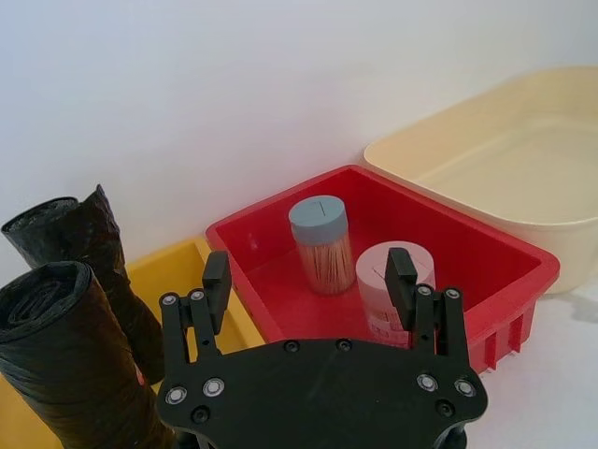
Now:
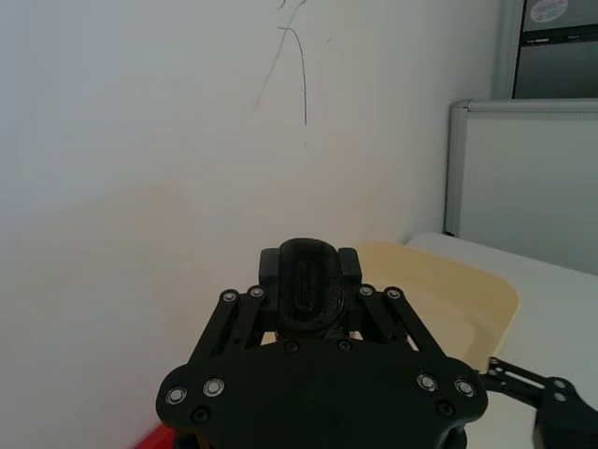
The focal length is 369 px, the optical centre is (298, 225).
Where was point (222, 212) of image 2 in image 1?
out of view
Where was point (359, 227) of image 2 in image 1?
[522, 59]
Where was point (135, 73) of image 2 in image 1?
out of view
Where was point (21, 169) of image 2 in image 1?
out of view
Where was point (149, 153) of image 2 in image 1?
out of view
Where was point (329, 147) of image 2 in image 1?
out of view
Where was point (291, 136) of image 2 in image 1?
out of view
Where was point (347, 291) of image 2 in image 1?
on the gripper
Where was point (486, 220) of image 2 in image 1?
out of view
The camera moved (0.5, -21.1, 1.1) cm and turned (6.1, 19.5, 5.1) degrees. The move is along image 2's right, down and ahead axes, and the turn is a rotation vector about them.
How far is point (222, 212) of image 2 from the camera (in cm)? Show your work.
Match in image 1: out of view, so can't triangulate
Depth by eye ≈ 39.9 cm
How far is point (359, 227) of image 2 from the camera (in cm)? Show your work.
Match in image 1: (522, 59)
Lens distortion: small
Without the rotation = (522, 59) rotated by (-6.1, -19.5, -5.1) degrees = (359, 110)
Disparity in y = 110 - 227 = -117 px
Pixels from centre = 110 - 225 = -115 px
Depth = (focal length * move down - pixels from centre * move ahead) / disparity = (369 * (-21.1) - (-115) * 1.1) / (-117) = (-7785.9 - (-126.5)) / (-117) = -7659.4 / (-117) = 65.5 cm
